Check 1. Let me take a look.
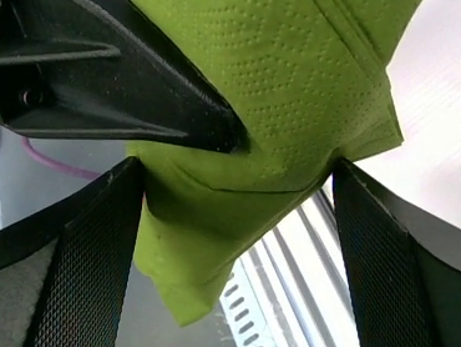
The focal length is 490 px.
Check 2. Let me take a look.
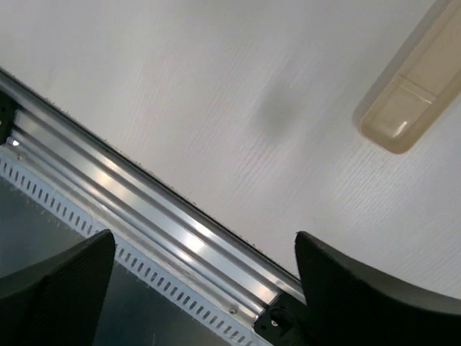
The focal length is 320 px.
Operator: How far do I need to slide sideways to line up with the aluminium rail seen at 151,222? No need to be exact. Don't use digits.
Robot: seven centimetres to the left
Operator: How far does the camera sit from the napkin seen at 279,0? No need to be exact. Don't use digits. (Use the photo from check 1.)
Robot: eight centimetres
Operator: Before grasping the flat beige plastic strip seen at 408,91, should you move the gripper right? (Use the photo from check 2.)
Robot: yes
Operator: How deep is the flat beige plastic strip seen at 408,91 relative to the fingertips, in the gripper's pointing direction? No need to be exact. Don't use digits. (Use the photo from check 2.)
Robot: sixteen centimetres
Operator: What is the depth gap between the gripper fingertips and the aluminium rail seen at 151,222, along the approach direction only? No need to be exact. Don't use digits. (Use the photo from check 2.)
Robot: fifteen centimetres
